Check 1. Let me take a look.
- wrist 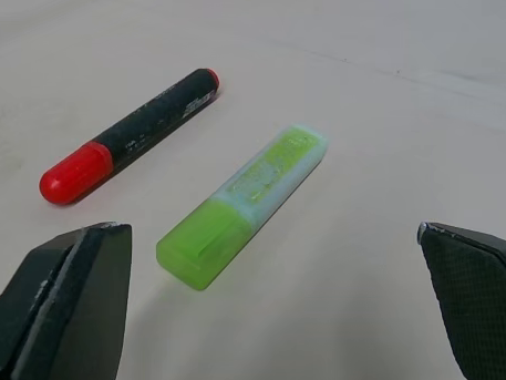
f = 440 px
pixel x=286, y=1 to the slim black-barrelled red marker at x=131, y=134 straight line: 247 millimetres
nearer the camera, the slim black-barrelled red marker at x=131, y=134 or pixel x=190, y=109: the slim black-barrelled red marker at x=131, y=134
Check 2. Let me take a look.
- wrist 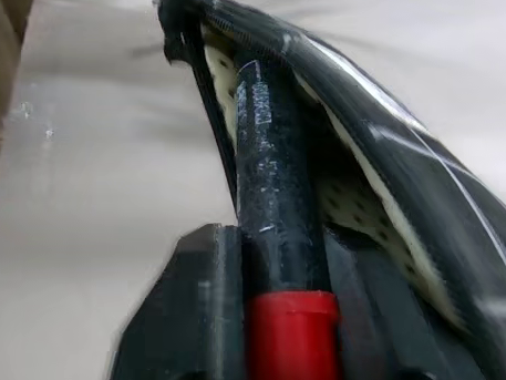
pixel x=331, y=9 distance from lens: 288 millimetres
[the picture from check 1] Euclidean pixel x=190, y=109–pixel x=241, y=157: 42 millimetres
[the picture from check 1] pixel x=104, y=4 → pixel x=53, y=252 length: 332 millimetres
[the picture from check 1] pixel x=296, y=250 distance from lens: 177 millimetres
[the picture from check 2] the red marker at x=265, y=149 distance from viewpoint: 95 millimetres
